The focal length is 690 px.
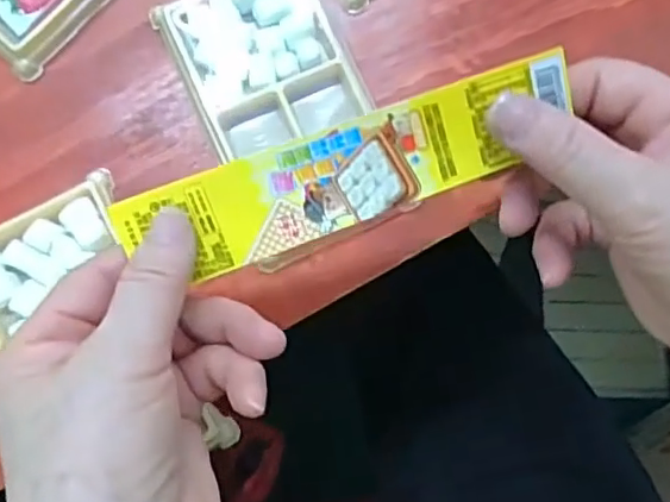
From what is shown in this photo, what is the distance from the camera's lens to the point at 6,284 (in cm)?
31.0

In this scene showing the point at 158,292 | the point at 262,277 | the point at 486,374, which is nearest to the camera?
the point at 158,292

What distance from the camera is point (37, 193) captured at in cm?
32.6

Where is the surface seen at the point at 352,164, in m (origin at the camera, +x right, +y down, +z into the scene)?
(0.006, -0.031, 0.251)

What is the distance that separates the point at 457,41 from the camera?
0.338m

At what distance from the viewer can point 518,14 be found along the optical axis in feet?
1.118

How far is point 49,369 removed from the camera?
0.699 feet

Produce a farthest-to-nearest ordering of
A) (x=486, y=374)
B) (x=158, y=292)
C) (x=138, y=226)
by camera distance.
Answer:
1. (x=486, y=374)
2. (x=138, y=226)
3. (x=158, y=292)

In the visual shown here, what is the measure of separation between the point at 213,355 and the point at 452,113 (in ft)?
0.405

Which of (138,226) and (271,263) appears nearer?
(138,226)

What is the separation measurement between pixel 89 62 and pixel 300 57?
0.338 ft

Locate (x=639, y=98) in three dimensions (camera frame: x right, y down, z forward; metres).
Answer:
(0.108, -0.054, 0.244)

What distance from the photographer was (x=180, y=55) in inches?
12.80

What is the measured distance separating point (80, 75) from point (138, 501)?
0.219 metres

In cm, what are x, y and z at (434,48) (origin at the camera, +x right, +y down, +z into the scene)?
(4.9, -10.0, 33.8)

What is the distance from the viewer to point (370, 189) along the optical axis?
0.255m

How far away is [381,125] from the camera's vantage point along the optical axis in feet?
0.810

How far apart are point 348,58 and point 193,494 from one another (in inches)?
7.95

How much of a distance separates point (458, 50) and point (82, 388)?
0.772ft

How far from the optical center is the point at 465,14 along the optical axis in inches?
13.33

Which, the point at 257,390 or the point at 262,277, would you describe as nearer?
the point at 257,390

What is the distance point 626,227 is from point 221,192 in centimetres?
14.0

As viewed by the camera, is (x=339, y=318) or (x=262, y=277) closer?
(x=262, y=277)
